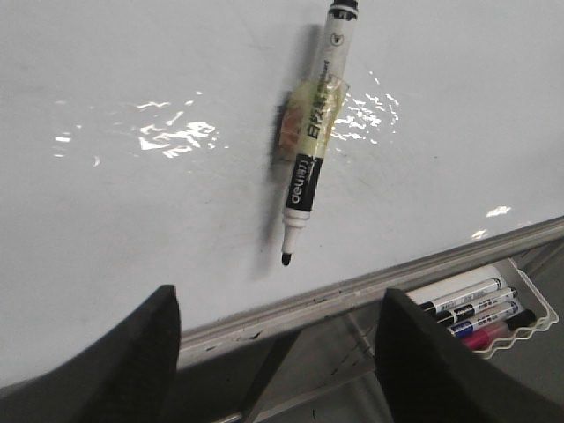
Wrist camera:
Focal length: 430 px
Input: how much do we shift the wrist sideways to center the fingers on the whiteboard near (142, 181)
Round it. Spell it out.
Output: left six centimetres
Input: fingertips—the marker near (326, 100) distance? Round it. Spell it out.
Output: thirteen centimetres
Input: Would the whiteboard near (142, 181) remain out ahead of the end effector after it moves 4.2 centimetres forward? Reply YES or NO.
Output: YES
